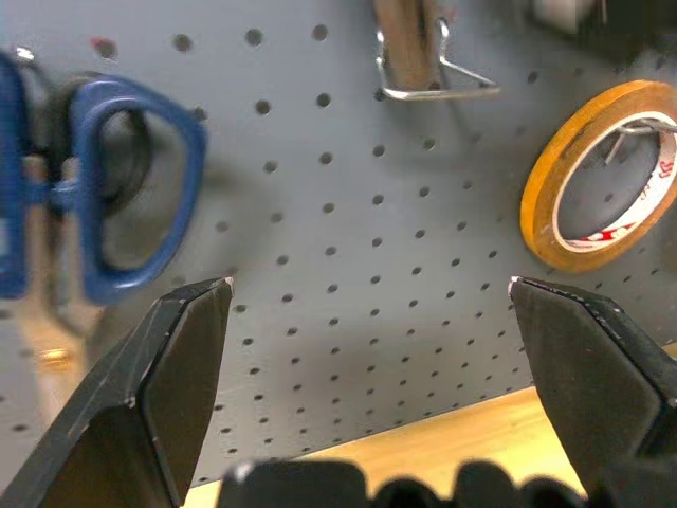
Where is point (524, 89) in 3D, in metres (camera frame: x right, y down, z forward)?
(0.085, -0.077, 0.190)

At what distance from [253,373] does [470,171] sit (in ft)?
0.532

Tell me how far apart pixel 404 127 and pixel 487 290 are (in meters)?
0.125

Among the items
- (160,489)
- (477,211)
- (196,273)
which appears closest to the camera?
(160,489)

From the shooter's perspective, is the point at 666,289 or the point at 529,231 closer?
the point at 529,231

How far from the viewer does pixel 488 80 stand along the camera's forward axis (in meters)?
0.182

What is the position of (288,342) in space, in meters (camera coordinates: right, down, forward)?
(-0.028, 0.049, 0.234)

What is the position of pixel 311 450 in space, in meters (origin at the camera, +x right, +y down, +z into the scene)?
(-0.019, 0.139, 0.296)

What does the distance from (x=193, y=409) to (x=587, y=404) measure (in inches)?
2.86

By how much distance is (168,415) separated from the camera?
6.8 cm

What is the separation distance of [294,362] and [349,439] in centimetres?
9.8

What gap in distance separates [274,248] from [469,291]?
0.126 metres

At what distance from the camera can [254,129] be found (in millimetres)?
166

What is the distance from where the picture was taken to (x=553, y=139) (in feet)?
0.683

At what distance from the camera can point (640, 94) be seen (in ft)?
0.661

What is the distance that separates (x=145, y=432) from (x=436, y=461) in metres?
0.279

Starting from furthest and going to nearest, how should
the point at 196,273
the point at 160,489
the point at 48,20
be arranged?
the point at 196,273 → the point at 48,20 → the point at 160,489

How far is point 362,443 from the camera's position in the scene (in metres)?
0.306

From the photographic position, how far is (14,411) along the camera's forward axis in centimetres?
20.2

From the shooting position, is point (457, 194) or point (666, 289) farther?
point (666, 289)

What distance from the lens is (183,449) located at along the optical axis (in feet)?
0.239

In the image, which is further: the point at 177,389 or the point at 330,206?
the point at 330,206

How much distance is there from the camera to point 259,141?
169mm
